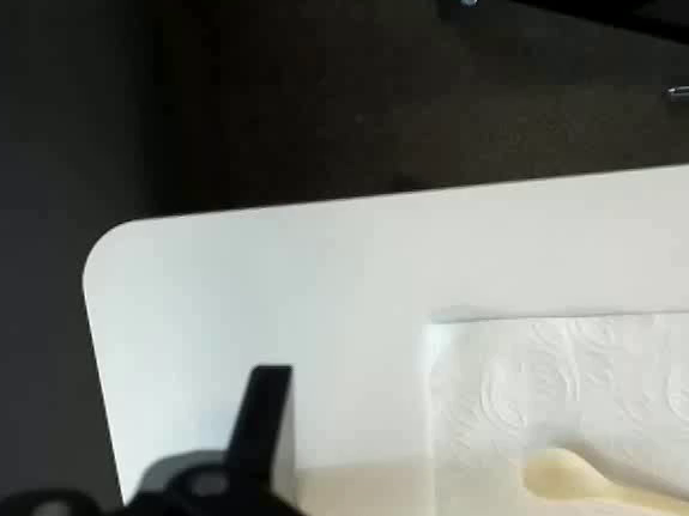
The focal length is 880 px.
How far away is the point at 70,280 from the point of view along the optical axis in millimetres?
886

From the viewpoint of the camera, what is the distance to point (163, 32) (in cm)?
84.6

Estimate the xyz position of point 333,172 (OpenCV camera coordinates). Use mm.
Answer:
(-15, -125, 1311)

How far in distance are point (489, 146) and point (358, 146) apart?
0.190 metres

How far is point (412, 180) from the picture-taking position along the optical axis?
4.257ft

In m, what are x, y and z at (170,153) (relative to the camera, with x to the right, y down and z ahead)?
(-0.166, -0.099, 0.851)

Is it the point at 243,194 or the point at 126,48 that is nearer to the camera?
the point at 126,48

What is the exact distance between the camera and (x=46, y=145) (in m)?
0.866

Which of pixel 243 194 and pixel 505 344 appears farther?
pixel 243 194

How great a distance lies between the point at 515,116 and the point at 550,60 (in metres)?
0.089

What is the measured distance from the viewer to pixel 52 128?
2.831 feet

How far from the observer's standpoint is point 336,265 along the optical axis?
54.2cm

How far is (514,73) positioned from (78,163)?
2.144 ft

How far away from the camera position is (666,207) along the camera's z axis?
1.662 feet

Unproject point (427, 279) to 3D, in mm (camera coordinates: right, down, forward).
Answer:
(51, 13, 535)

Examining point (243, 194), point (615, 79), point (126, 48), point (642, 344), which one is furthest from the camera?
point (243, 194)

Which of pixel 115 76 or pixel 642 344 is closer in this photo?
pixel 642 344

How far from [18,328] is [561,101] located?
0.785 metres

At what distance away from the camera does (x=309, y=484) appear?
22.29 inches

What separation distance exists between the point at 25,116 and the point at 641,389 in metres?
0.632

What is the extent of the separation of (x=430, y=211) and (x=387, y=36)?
794mm

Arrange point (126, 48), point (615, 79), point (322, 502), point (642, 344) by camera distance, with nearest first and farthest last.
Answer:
1. point (642, 344)
2. point (322, 502)
3. point (126, 48)
4. point (615, 79)

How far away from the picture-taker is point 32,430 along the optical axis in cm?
92.3
